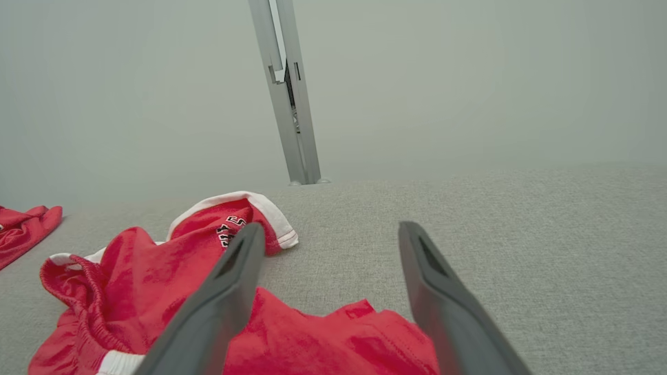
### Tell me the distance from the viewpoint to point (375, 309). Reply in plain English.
From the viewpoint of this photo, point (375, 309) is 25.1 cm away.

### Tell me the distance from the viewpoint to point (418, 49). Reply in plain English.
From the viewpoint of this photo, point (418, 49) is 66.0 cm away.

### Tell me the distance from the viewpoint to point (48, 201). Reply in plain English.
From the viewpoint of this photo, point (48, 201) is 90.7 cm away.

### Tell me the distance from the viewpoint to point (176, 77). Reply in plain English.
From the viewpoint of this photo, point (176, 77) is 72.8 cm away.

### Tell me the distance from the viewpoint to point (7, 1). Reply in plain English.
From the viewpoint of this photo, point (7, 1) is 68.8 cm away.

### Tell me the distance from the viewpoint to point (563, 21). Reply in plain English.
From the viewpoint of this photo, point (563, 21) is 61.6 cm away.

